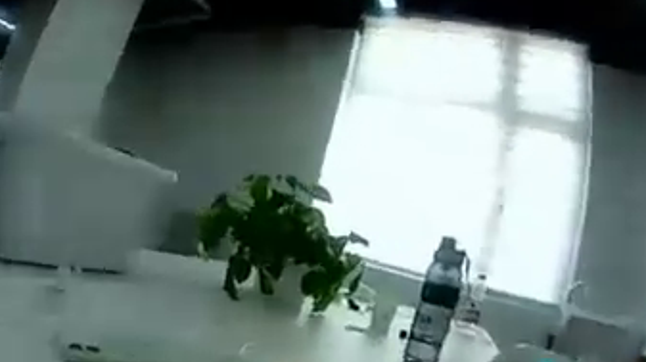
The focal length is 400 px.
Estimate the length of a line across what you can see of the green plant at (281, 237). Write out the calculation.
Actual size ≈ 29.3 cm
Opposite edges: (275, 284), (290, 176)
Apparent size = √((290 − 275)² + (284 − 176)²) = 109 px
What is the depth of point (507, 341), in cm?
203.6
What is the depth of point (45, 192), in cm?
60.8
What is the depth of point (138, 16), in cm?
383.6
